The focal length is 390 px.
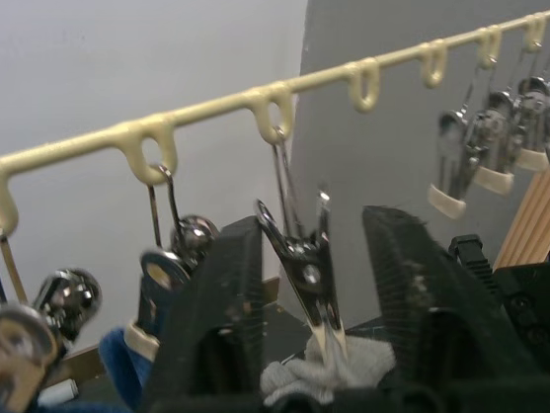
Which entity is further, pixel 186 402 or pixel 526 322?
pixel 526 322

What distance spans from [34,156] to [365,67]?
0.097m

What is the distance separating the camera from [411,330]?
0.072 m

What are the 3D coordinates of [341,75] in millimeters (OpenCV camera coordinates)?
(22, -43, 127)

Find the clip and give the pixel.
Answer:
(309, 264)

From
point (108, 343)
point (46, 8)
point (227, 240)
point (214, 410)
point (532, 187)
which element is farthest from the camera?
point (46, 8)

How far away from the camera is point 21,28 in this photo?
64.0cm

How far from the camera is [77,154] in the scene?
0.090 m

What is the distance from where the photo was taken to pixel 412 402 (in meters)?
0.054

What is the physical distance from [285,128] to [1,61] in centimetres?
70.4

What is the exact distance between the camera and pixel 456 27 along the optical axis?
639 millimetres

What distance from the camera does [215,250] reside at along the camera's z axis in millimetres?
94

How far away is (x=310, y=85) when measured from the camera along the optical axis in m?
0.125

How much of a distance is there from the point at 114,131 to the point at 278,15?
92.1 centimetres

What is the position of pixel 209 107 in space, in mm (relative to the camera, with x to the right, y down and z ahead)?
(-17, -27, 106)

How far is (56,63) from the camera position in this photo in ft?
2.264

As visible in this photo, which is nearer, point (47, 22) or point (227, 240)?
point (227, 240)
